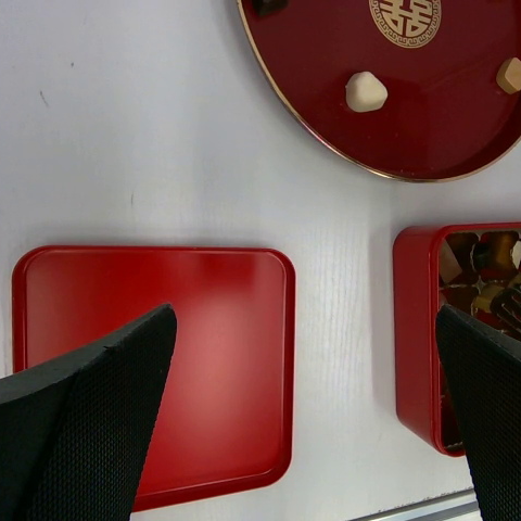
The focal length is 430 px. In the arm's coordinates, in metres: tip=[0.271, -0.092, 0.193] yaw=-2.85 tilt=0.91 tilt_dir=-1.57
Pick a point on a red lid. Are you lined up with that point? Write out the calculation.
Red lid: pixel (223, 431)
Spot straight below the gripper: (224, 282)
Offset right in the image: about -0.001 m
Offset up in the image: about -0.114 m
Image right, in the arm's axes = (cos(yaw), sin(yaw)) = (cos(-2.85), sin(-2.85)) = (-0.958, -0.287)
Image up, in the arm's axes = (-sin(yaw), cos(yaw)) = (0.287, -0.958)
Move = offset right * image right + offset up * image up = -0.001 * (-0.958, -0.287) + (-0.114) * (0.287, -0.958) = (-0.032, 0.109) m
Target = tip + move = (0.271, -0.092) + (-0.032, 0.109) = (0.239, 0.017) m
Length of the move = sqrt((-0.032)^2 + 0.109^2) = 0.114 m
Lined up (within 0.02 m)? 0.114 >= 0.02, so no
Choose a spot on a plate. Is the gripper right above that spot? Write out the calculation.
Plate: pixel (447, 122)
Spot straight below the gripper: (224, 282)
Offset right in the image: about 0.194 m
Offset up in the image: about 0.138 m
Image right, in the arm's axes = (cos(yaw), sin(yaw)) = (cos(-2.85), sin(-2.85)) = (-0.958, -0.287)
Image up, in the arm's axes = (-sin(yaw), cos(yaw)) = (0.287, -0.958)
Move = offset right * image right + offset up * image up = 0.194 * (-0.958, -0.287) + 0.138 * (0.287, -0.958) = (-0.146, -0.188) m
Target = tip + move = (0.271, -0.092) + (-0.146, -0.188) = (0.125, -0.280) m
Length of the move = sqrt((-0.146)^2 + (-0.188)^2) = 0.238 m
Lined up (within 0.02 m)? 0.238 >= 0.02, so no
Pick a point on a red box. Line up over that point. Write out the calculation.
Red box: pixel (426, 411)
Spot straight below the gripper: (224, 282)
Offset right in the image: about 0.152 m
Offset up in the image: about -0.103 m
Image right, in the arm's axes = (cos(yaw), sin(yaw)) = (cos(-2.85), sin(-2.85)) = (-0.958, -0.287)
Image up, in the arm's axes = (-sin(yaw), cos(yaw)) = (0.287, -0.958)
Move = offset right * image right + offset up * image up = 0.152 * (-0.958, -0.287) + (-0.103) * (0.287, -0.958) = (-0.175, 0.055) m
Target = tip + move = (0.271, -0.092) + (-0.175, 0.055) = (0.096, -0.037) m
Length of the move = sqrt((-0.175)^2 + 0.055^2) = 0.183 m
Lined up before moving (within 0.02 m)? 0.183 >= 0.02, so no
